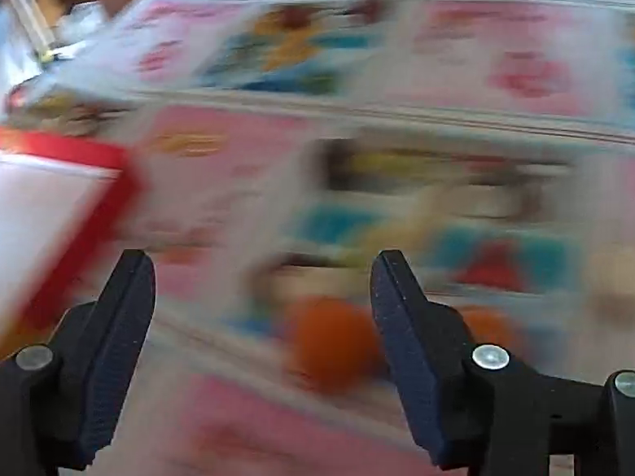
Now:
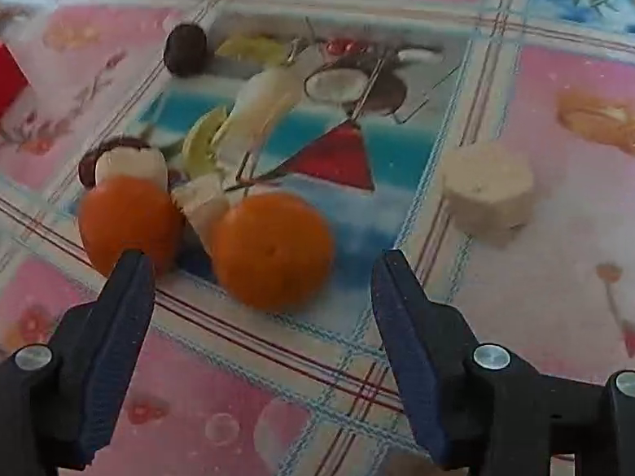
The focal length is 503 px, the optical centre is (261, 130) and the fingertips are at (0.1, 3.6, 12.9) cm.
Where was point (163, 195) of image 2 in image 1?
[358, 312]
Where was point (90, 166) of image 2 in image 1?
[261, 281]
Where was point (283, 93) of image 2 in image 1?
[435, 208]
